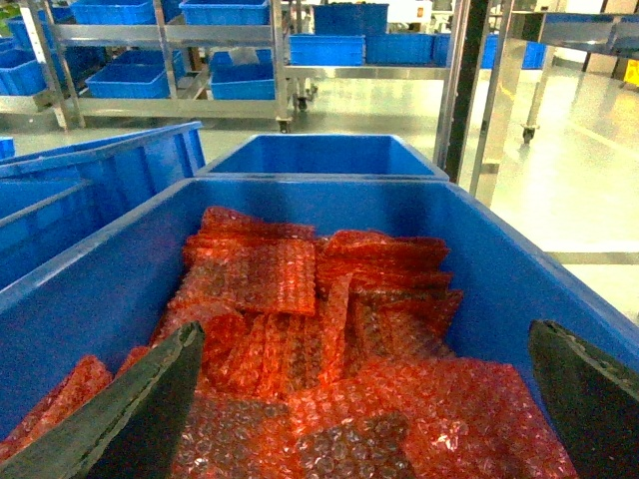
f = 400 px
Need depth of pixel (267, 458) from the camera. Report lengths in cm.
Answer:
22.1
Give me the range from the camera to pixel (491, 186). Report lengths in cm.
Answer:
81.5
i need the depth for pixel (473, 306)
Report lengths in cm.
Answer:
38.8
